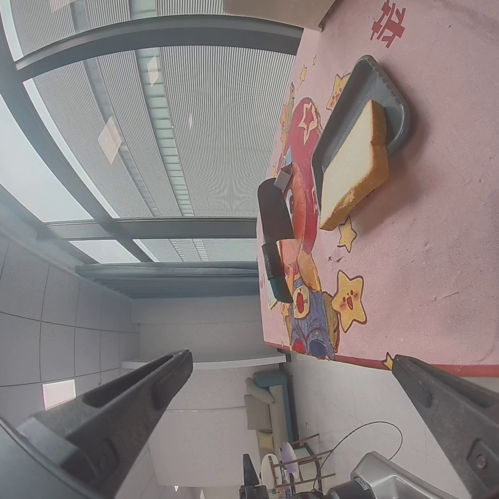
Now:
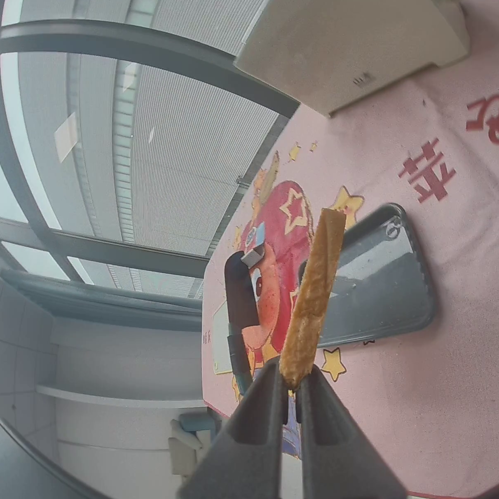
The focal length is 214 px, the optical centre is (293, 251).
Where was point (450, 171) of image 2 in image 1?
[402, 11]
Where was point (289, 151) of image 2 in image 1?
[299, 75]
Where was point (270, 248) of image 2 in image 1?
[296, 164]
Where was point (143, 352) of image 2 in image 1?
[216, 318]
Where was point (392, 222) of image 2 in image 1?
[370, 76]
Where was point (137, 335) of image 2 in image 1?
[209, 303]
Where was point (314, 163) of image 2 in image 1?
[317, 72]
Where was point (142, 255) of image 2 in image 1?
[201, 224]
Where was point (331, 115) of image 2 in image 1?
[321, 27]
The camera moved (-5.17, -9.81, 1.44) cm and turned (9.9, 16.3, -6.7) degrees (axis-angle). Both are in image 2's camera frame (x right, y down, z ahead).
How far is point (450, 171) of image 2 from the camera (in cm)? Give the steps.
Same point in image 1: (402, 11)
Lens distortion: too large to triangulate
Depth by eye ≈ 13.9 cm
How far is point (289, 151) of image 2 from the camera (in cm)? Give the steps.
Same point in image 1: (299, 75)
Lens distortion: too large to triangulate
Depth by eye ≈ 40.6 cm
